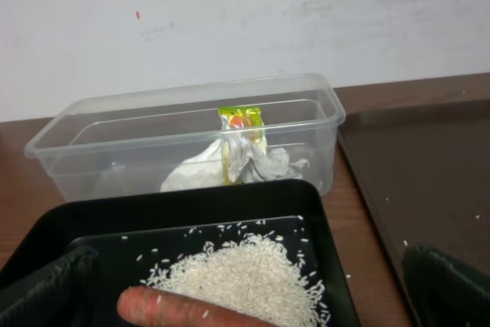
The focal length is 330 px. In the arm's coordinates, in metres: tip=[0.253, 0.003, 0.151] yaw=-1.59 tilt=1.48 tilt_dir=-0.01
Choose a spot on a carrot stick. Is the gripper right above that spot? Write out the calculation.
Carrot stick: at (150, 307)
Going straight down, the gripper lands: below the picture
Gap right in the picture ≈ -0.087 m
Gap up in the picture ≈ 0.080 m
Picture right, in the arm's axes = (cos(yaw), sin(yaw)) = (cos(-1.59), sin(-1.59)) = (-0.019, -1.000)
Picture up, in the arm's axes = (-sin(yaw), cos(yaw)) = (1.000, -0.019)
Move = gap right × picture right + gap up × picture up = -0.087 × (-0.019, -1.000) + 0.080 × (1.000, -0.019) = (0.082, 0.085) m
Goal = tip + move = (0.253, 0.003) + (0.082, 0.085) = (0.335, 0.088) m
Distance to move = √(0.082² + 0.085²) = 0.118 m
Lined up (within 0.02 m)? 0.118 ≥ 0.02, so no
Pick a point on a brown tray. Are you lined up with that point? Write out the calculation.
Brown tray: at (460, 165)
Going straight down, the gripper lands: below the picture
Gap right in the picture ≈ 0.228 m
Gap up in the picture ≈ 0.246 m
Picture right, in the arm's axes = (cos(yaw), sin(yaw)) = (cos(-1.59), sin(-1.59)) = (-0.019, -1.000)
Picture up, in the arm's axes = (-sin(yaw), cos(yaw)) = (1.000, -0.019)
Move = gap right × picture right + gap up × picture up = 0.228 × (-0.019, -1.000) + 0.246 × (1.000, -0.019) = (0.242, -0.233) m
Goal = tip + move = (0.253, 0.003) + (0.242, -0.233) = (0.495, -0.230) m
Distance to move = √(0.242² + (-0.233)²) = 0.336 m
Lined up (within 0.02 m)? 0.336 ≥ 0.02, so no
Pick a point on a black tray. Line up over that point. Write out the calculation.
Black tray: at (125, 225)
Going straight down, the gripper lands: below the picture
Gap right in the picture ≈ -0.144 m
Gap up in the picture ≈ 0.182 m
Picture right, in the arm's axes = (cos(yaw), sin(yaw)) = (cos(-1.59), sin(-1.59)) = (-0.019, -1.000)
Picture up, in the arm's axes = (-sin(yaw), cos(yaw)) = (1.000, -0.019)
Move = gap right × picture right + gap up × picture up = -0.144 × (-0.019, -1.000) + 0.182 × (1.000, -0.019) = (0.185, 0.141) m
Goal = tip + move = (0.253, 0.003) + (0.185, 0.141) = (0.438, 0.144) m
Distance to move = √(0.185² + 0.141²) = 0.233 m
Lined up before the move (within 0.02 m)? 0.233 ≥ 0.02, so no
